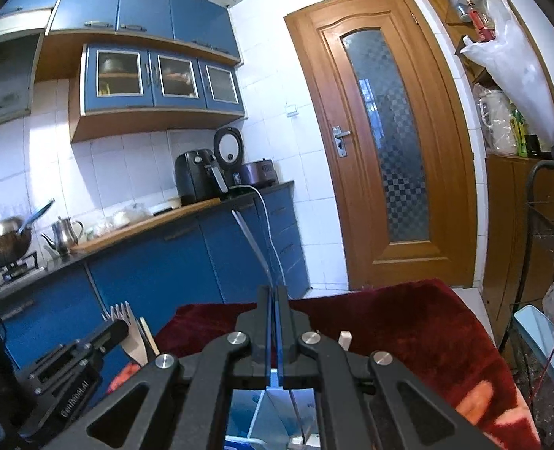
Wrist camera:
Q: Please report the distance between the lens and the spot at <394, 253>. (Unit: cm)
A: approx. 127.2 cm
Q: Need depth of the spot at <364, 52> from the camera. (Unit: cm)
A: approx. 100.3 cm
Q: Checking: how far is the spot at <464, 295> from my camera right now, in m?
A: approx. 1.024 m
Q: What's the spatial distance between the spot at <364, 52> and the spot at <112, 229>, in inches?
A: approx. 62.7 in
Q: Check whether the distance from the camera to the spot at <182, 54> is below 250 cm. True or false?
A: true
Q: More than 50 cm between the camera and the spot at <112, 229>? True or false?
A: true
